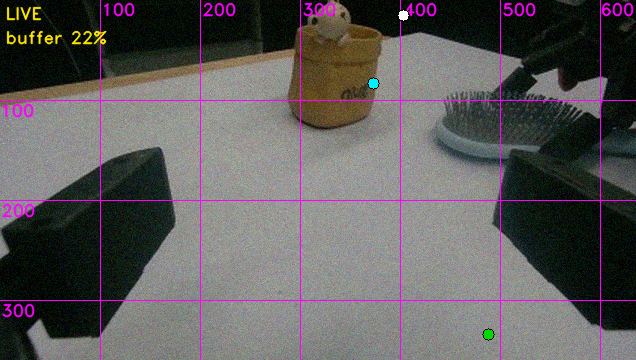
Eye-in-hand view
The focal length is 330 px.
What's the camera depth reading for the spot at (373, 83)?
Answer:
30.5cm
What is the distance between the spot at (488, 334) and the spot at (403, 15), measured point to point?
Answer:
149.3cm
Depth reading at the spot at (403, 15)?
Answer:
138.7cm
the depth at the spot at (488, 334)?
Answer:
14.6cm
